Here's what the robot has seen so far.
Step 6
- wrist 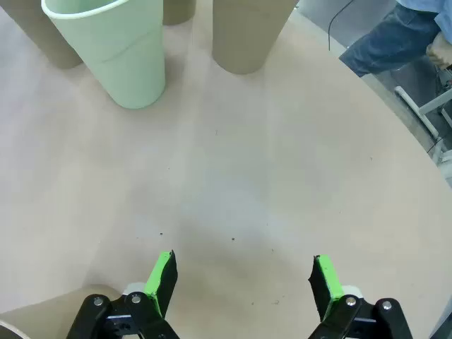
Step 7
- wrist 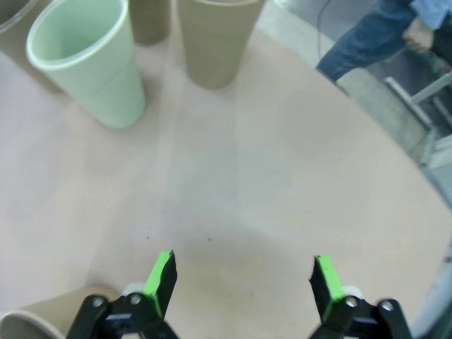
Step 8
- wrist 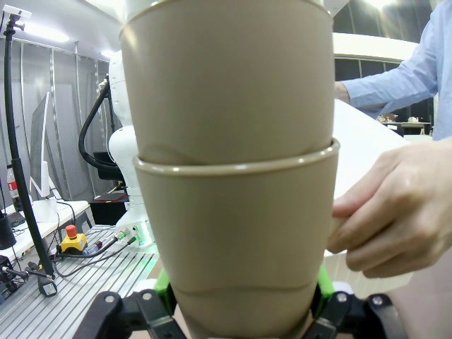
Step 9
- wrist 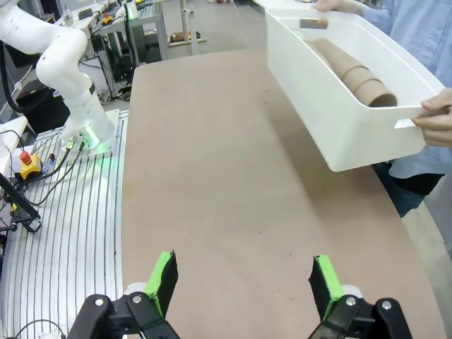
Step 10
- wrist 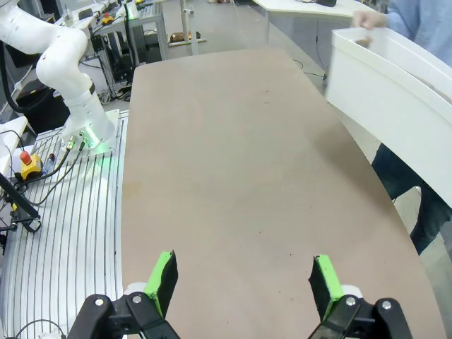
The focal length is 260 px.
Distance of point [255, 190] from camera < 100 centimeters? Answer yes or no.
yes
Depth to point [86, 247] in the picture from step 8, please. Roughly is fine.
80 centimeters
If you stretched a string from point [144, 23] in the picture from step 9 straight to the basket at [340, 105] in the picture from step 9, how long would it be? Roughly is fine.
224 centimeters
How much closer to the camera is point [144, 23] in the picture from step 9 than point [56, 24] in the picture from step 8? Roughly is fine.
52 centimeters
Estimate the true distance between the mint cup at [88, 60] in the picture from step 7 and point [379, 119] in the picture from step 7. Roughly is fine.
171 centimeters
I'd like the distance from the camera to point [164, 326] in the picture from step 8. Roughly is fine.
8 centimeters
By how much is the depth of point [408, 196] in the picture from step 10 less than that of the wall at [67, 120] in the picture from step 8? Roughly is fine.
197 centimeters
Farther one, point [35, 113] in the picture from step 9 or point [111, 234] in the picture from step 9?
point [35, 113] in the picture from step 9
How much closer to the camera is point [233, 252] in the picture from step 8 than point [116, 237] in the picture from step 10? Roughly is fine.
57 centimeters
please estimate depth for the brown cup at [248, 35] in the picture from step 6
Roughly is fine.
21 centimeters
